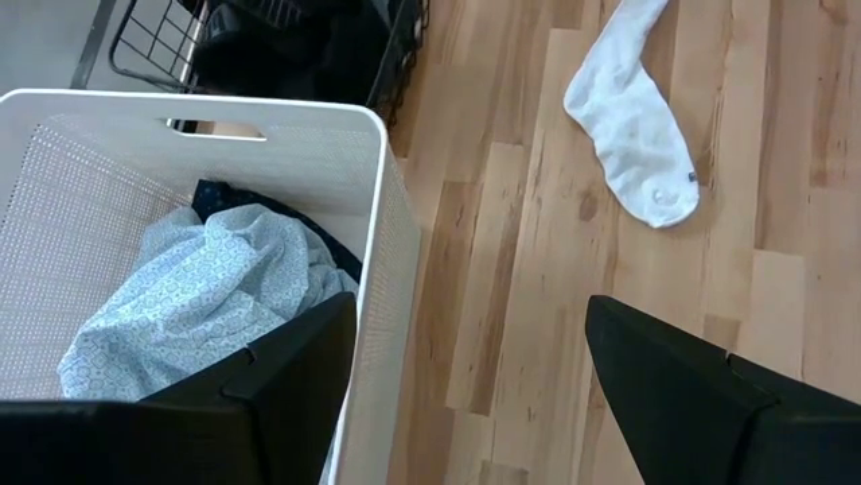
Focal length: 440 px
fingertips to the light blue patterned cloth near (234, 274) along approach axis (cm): 17.7
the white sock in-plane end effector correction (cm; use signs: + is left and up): (-18.0, +3.7)
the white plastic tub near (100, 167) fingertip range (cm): 41.8
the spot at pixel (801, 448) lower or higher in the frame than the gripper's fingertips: lower
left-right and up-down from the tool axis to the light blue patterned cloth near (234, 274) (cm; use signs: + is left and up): (+14.7, -6.5)
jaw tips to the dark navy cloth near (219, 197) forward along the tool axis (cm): 30.2
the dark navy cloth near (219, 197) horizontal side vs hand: left
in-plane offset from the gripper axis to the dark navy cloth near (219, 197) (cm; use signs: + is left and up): (+21.2, -4.1)
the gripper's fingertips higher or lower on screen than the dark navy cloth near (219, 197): lower
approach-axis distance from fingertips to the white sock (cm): 37.7
